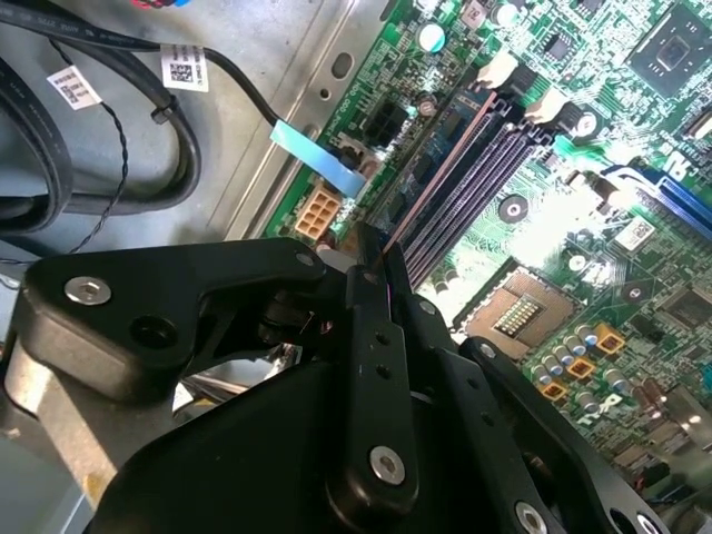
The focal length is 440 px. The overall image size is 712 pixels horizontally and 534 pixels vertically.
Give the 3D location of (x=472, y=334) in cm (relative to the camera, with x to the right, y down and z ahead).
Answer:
(5.4, 3.1, 20.3)

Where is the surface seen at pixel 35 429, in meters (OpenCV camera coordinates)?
(-0.051, 0.026, 0.069)

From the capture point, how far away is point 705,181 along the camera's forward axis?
17.1 cm

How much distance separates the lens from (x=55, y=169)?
0.481 ft

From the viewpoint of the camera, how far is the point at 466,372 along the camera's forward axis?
0.10 metres

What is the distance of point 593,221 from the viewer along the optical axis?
179mm

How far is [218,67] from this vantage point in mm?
161

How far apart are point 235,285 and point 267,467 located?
39 millimetres

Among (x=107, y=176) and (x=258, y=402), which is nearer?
(x=258, y=402)

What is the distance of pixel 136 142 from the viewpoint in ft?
0.57

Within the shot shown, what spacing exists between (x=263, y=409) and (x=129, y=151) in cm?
14.5

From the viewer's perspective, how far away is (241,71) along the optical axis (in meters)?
0.15

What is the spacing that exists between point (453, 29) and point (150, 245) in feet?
0.50

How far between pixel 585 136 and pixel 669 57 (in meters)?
0.03

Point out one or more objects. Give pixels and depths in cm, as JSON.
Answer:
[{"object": "ram", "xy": [434, 167], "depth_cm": 16.1}]

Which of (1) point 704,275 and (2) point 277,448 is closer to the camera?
(2) point 277,448

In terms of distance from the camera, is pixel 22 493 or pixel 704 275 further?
pixel 704 275

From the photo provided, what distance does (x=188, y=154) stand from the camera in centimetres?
17.0
